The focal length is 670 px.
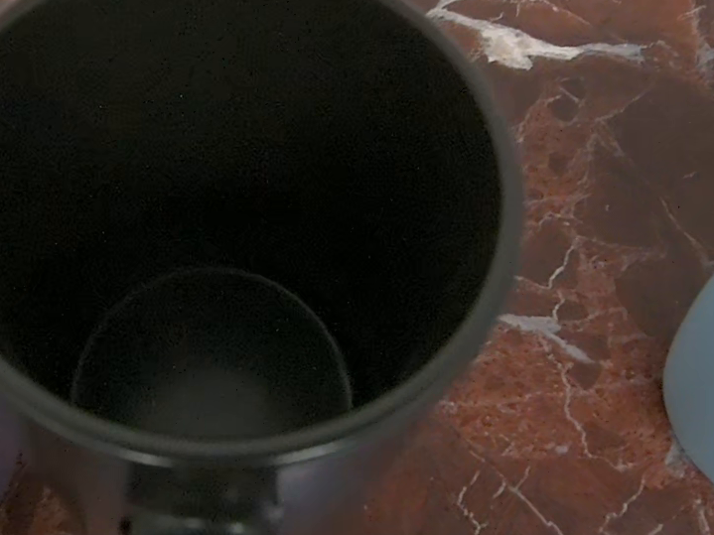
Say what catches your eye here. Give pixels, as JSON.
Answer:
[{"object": "black mug", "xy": [210, 201]}]

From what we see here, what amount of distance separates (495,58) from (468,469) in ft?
0.53

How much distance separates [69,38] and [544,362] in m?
0.19

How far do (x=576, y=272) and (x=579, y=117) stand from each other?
66 mm

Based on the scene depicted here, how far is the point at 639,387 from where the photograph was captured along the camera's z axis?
245mm

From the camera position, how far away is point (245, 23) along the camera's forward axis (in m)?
0.11

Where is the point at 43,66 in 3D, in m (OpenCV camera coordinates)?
(-0.052, -0.031, 0.100)

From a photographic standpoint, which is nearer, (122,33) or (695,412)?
(122,33)

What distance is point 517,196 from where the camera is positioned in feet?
0.29

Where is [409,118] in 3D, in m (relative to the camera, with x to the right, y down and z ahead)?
(0.007, -0.023, 0.111)

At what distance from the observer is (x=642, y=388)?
0.804 ft

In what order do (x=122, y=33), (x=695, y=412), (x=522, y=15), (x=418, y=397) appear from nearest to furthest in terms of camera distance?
(x=418, y=397) < (x=122, y=33) < (x=695, y=412) < (x=522, y=15)

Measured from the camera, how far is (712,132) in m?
0.29

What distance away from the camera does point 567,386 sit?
0.24 m

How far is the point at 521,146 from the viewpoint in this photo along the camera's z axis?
280 millimetres

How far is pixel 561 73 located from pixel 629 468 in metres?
0.15

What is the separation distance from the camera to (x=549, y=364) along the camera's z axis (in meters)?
0.24

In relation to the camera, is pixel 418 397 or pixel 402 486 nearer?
pixel 418 397
